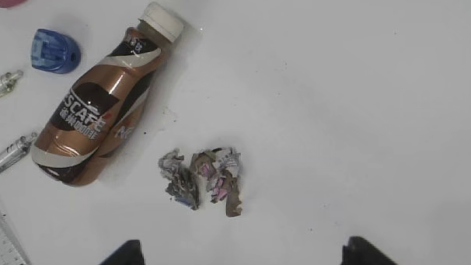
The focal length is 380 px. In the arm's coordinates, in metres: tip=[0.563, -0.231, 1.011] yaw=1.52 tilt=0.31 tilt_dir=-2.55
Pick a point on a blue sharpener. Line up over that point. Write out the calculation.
Blue sharpener: at (54, 50)
Going straight down, the gripper lands at: (283, 154)
Error right in the image ≈ -0.205 m
Error up in the image ≈ 0.091 m
Image right, in the arm's axes = (cos(yaw), sin(yaw)) = (cos(1.52), sin(1.52)) = (0.051, 0.999)
Image up, in the arm's axes = (-sin(yaw), cos(yaw)) = (-0.999, 0.051)
Move = error right × image right + error up × image up = -0.205 × (0.051, 0.999) + 0.091 × (-0.999, 0.051) = (-0.101, -0.200) m
New position = tip + move = (0.563, -0.231) + (-0.101, -0.200) = (0.462, -0.431) m
Distance to move = √((-0.101)² + (-0.200)²) = 0.224 m
Lined up already (within 0.02 m)? 0.224 ≥ 0.02, so no
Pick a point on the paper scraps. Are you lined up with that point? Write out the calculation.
Paper scraps: at (219, 184)
Going straight down, the gripper lands at: (283, 154)
Error right in the image ≈ -0.054 m
Error up in the image ≈ -0.025 m
Image right, in the arm's axes = (cos(yaw), sin(yaw)) = (cos(1.52), sin(1.52)) = (0.051, 0.999)
Image up, in the arm's axes = (-sin(yaw), cos(yaw)) = (-0.999, 0.051)
Move = error right × image right + error up × image up = -0.054 × (0.051, 0.999) + (-0.025) × (-0.999, 0.051) = (0.022, -0.055) m
New position = tip + move = (0.563, -0.231) + (0.022, -0.055) = (0.585, -0.286) m
Distance to move = √(0.022² + (-0.055)²) = 0.059 m
Lined up (within 0.02 m)? 0.059 ≥ 0.02, so no
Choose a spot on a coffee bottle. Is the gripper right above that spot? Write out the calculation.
Coffee bottle: at (103, 114)
Going straight down, the gripper lands at: (283, 154)
Error right in the image ≈ -0.139 m
Error up in the image ≈ 0.035 m
Image right, in the arm's axes = (cos(yaw), sin(yaw)) = (cos(1.52), sin(1.52)) = (0.051, 0.999)
Image up, in the arm's axes = (-sin(yaw), cos(yaw)) = (-0.999, 0.051)
Move = error right × image right + error up × image up = -0.139 × (0.051, 0.999) + 0.035 × (-0.999, 0.051) = (-0.042, -0.137) m
New position = tip + move = (0.563, -0.231) + (-0.042, -0.137) = (0.521, -0.368) m
Distance to move = √((-0.042)² + (-0.137)²) = 0.143 m
Lined up (within 0.02 m)? 0.143 ≥ 0.02, so no
